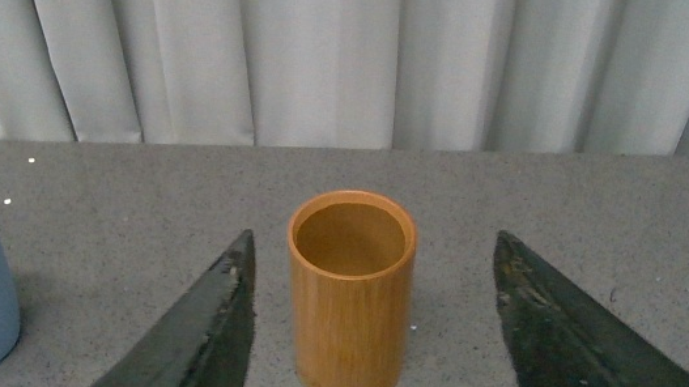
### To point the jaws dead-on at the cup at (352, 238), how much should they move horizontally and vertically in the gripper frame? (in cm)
1 cm right, 19 cm down

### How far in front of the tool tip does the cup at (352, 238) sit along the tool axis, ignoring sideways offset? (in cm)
21 cm

